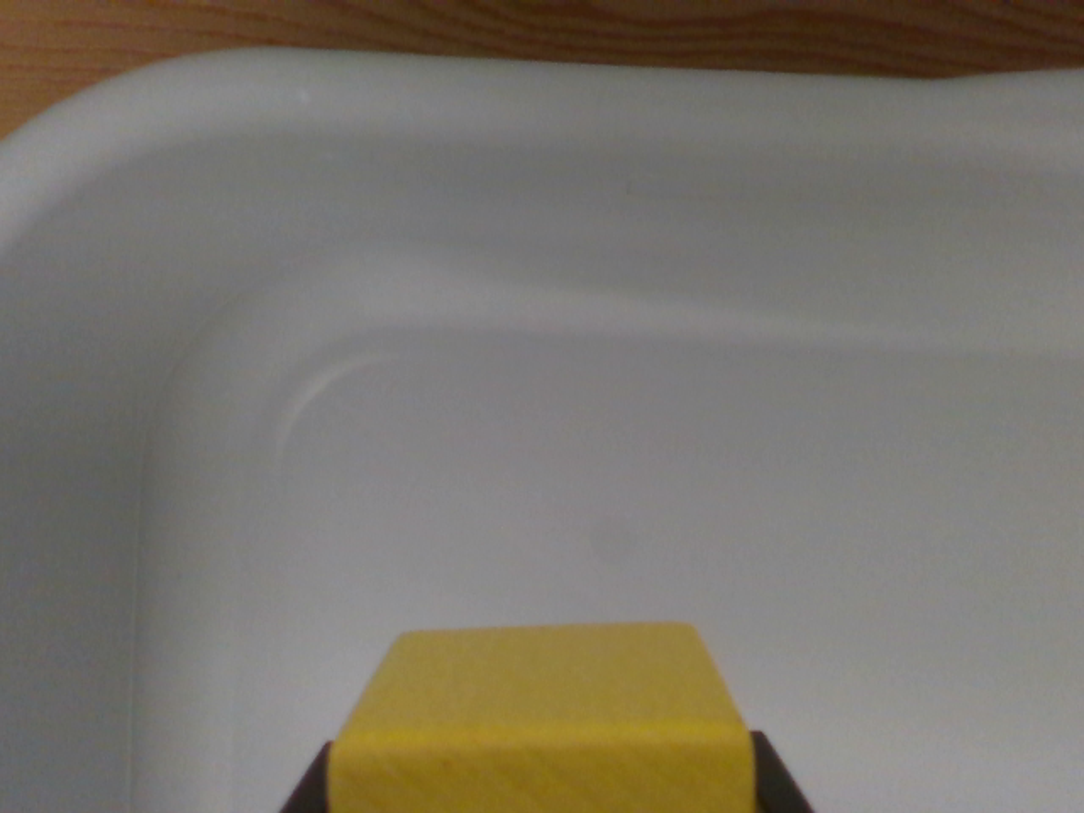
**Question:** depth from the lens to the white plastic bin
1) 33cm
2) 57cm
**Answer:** 1

